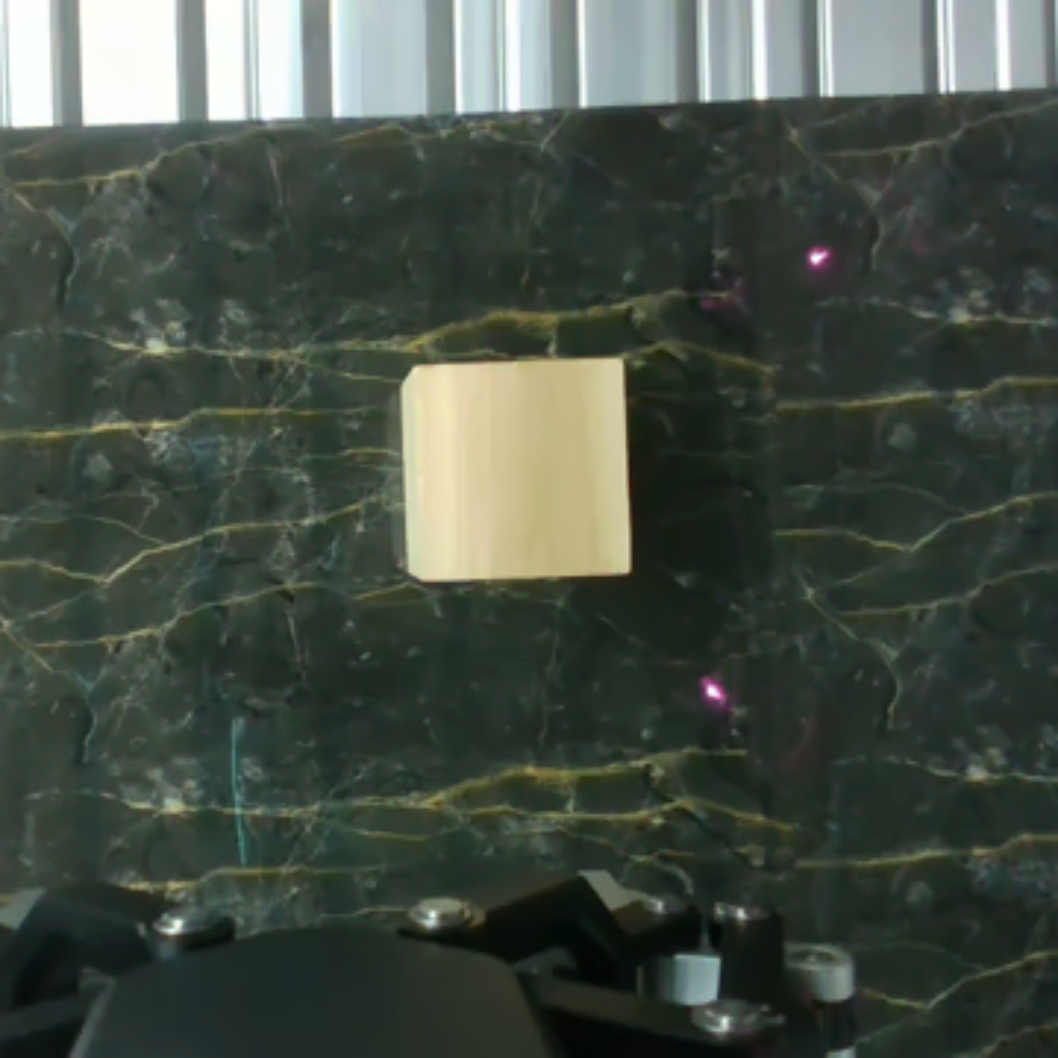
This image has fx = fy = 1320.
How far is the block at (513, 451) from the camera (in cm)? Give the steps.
Actual size: about 6.0 cm
Edge pixels: (511, 363), (518, 578)
Apparent size = sqrt((518 - 511)^2 + (578 - 363)^2) = 215 px
Depth = focal length * actual size / apparent size = 1320 * 6.0 / 215 = 36.8 cm
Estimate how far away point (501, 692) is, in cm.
42.6
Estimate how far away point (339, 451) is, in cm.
42.6
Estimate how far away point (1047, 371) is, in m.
0.430
